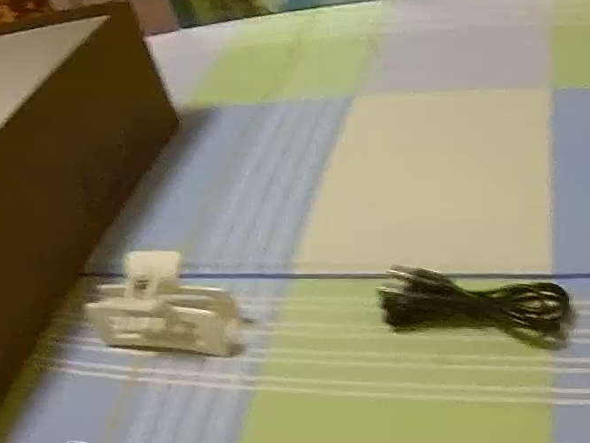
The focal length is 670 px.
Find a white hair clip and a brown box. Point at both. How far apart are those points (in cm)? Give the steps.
White hair clip: pixel (166, 312), depth ≈ 33.7 cm
Brown box: pixel (7, 227), depth ≈ 36.1 cm
Gap across the image ≈ 11.5 cm
Depth gap = 36.1 - 33.7 = 2.4 cm
Straight-line distance = √(gap across the image² + depth gap²) = √(11.5² + 2.4²) = 11.7 cm
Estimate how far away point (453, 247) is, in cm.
36.5
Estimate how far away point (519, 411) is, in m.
0.291
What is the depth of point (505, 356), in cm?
31.3
